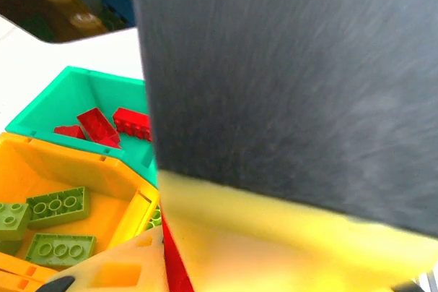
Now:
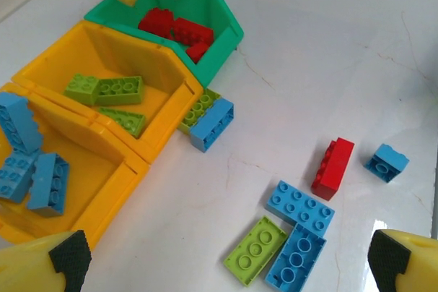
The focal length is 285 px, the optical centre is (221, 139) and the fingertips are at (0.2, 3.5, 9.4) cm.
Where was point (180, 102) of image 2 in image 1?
[137, 215]
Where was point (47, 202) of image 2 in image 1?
out of view
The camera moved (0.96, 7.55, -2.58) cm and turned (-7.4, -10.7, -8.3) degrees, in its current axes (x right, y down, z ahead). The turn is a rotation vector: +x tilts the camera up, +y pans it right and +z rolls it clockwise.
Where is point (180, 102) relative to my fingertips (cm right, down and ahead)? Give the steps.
Same point in image 1: (137, 215)
Lens distortion: small
Without the rotation = (137, 215) rotated by (7.4, 10.7, 8.3) degrees = (187, 166)
Shift in y = 166 - 102 = 64 px
Pixels from centre = 166 - 139 = 27 px
Depth = (focal length * move down - pixels from centre * move ahead) / shift = (285 * 7.55 - 27 * (-2.58)) / 64 = (2151.75 - (-69.66)) / 64 = 2221.41 / 64 = 34.7 cm
Right of the camera = (x - centre x) * depth / focal length = (180 - 221) * 34.7 / 285 = -5.0 cm
Down from the camera = (y - centre y) * depth / focal length = (102 - 139) * 34.7 / 285 = -4.5 cm
Offset = (right, down, depth) - fingertips = (-5.0, -4.5, 34.7) - (0.2, 3.5, 9.4) = (-5.2, -8.0, 25.3) cm
Between the fingers? no
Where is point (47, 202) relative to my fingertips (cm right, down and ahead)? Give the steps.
Same point in image 1: out of view, so can't triangulate
Depth: about 28.2 cm
Right of the camera: about -17.5 cm
Down from the camera: about 6.3 cm
Offset = (right, down, depth) - fingertips = (-17.5, 6.3, 28.2) - (0.2, 3.5, 9.4) = (-17.7, 2.8, 18.8) cm
Between the fingers? no
